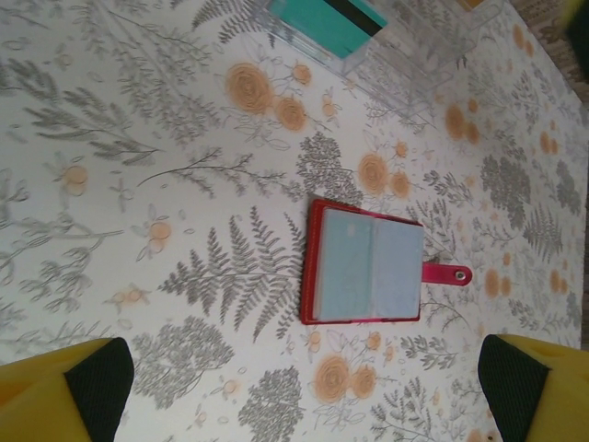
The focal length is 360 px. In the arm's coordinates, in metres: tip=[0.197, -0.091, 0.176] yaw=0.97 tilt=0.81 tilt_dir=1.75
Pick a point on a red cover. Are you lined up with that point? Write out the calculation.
Red cover: pixel (436, 273)
Spot straight below the gripper: (146, 295)
Error right in the picture ≈ 0.295 m
Error up in the picture ≈ -0.002 m
Picture right, in the arm's axes = (cos(yaw), sin(yaw)) = (cos(0.97), sin(0.97)) = (0.565, 0.825)
Picture up, in the arm's axes = (-sin(yaw), cos(yaw)) = (-0.825, 0.565)
Move = error right × picture right + error up × picture up = 0.295 × (0.565, 0.825) + (-0.002) × (-0.825, 0.565) = (0.168, 0.242) m
Goal = tip + move = (0.197, -0.091) + (0.168, 0.242) = (0.365, 0.151) m
Length of the move = √(0.168² + 0.242²) = 0.295 m
Lined up (within 0.02 m)? 0.295 ≥ 0.02, so no
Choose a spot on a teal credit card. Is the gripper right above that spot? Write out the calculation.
Teal credit card: pixel (340, 25)
Spot straight below the gripper: (146, 295)
Error right in the picture ≈ 0.142 m
Error up in the picture ≈ 0.214 m
Picture right, in the arm's axes = (cos(yaw), sin(yaw)) = (cos(0.97), sin(0.97)) = (0.565, 0.825)
Picture up, in the arm's axes = (-sin(yaw), cos(yaw)) = (-0.825, 0.565)
Move = error right × picture right + error up × picture up = 0.142 × (0.565, 0.825) + 0.214 × (-0.825, 0.565) = (-0.096, 0.238) m
Goal = tip + move = (0.197, -0.091) + (-0.096, 0.238) = (0.101, 0.147) m
Length of the move = √((-0.096)² + 0.238²) = 0.257 m
Lined up (within 0.02 m)? 0.257 ≥ 0.02, so no
